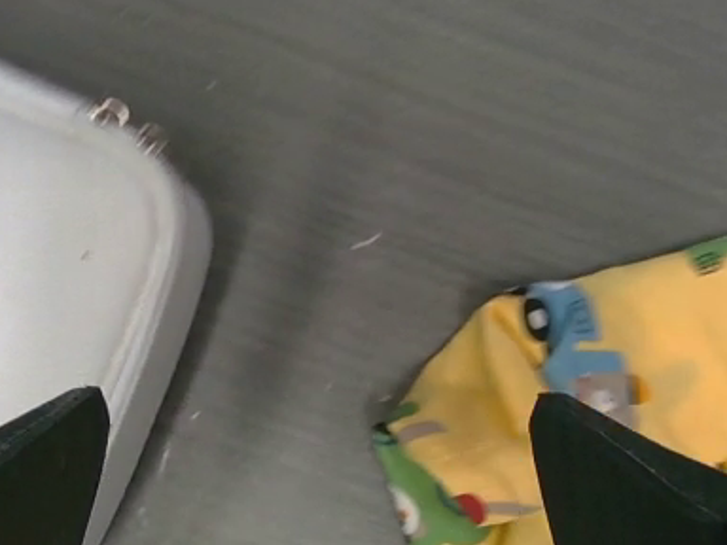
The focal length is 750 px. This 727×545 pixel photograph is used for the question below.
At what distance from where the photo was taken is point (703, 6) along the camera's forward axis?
0.37 meters

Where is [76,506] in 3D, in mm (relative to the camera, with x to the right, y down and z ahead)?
(-52, 43, 130)

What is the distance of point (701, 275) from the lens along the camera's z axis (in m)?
0.34

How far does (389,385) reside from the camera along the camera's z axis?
0.34 meters

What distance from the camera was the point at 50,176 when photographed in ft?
0.80

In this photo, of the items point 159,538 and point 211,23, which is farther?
point 211,23

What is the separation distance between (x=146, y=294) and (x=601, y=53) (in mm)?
244

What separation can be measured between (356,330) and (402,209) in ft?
0.20

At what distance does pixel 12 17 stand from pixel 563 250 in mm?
279

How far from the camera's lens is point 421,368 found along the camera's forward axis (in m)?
0.34

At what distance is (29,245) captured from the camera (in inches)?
9.55

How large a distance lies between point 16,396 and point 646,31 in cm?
31.9

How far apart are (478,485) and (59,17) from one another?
0.919 feet

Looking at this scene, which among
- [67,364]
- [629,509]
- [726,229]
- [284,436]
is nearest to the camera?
[629,509]

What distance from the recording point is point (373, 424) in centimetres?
33.9

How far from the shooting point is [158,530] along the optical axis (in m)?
0.33

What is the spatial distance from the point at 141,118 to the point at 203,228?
6.6cm

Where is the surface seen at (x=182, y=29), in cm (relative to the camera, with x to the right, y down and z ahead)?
(-8.5, -11.3, 35.0)

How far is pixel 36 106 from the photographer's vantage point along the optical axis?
24.8cm

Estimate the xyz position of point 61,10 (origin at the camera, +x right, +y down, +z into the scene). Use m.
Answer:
(-0.141, -0.122, 0.346)

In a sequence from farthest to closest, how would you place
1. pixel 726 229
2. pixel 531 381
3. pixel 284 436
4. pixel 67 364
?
1. pixel 726 229
2. pixel 284 436
3. pixel 531 381
4. pixel 67 364

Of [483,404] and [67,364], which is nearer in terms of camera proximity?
[67,364]

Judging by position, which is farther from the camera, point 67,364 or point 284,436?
point 284,436
